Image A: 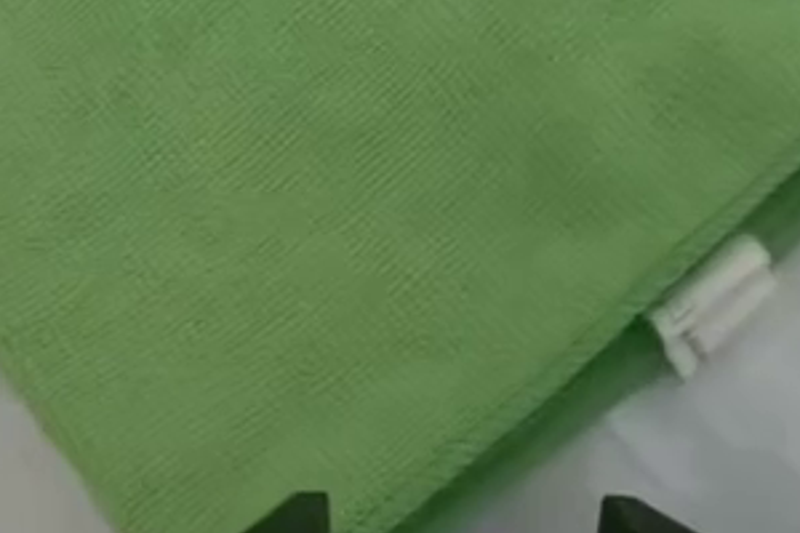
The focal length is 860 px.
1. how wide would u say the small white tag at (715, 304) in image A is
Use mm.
12 mm.
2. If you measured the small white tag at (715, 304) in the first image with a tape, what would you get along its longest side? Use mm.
23 mm.
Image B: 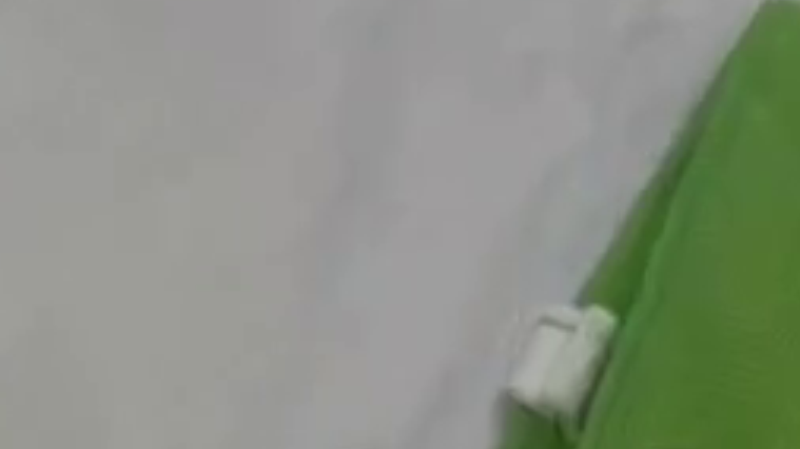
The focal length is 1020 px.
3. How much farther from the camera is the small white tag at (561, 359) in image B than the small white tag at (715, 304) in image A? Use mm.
47 mm.
